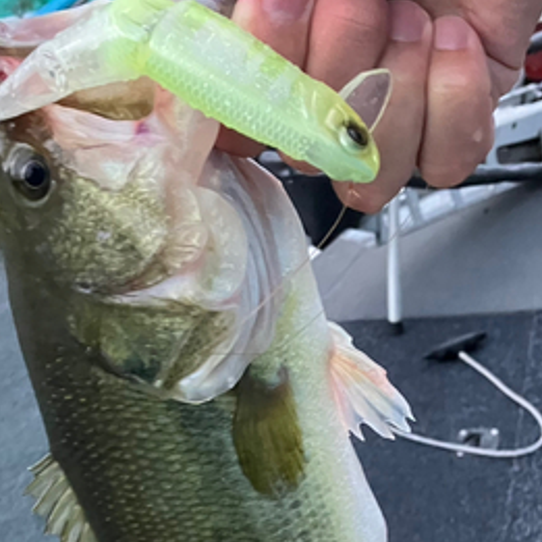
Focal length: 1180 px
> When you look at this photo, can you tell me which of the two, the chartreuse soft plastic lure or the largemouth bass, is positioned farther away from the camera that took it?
largemouth bass
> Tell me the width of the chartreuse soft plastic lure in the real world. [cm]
2.7
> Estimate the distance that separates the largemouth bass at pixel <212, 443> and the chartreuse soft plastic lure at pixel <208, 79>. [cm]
16.0
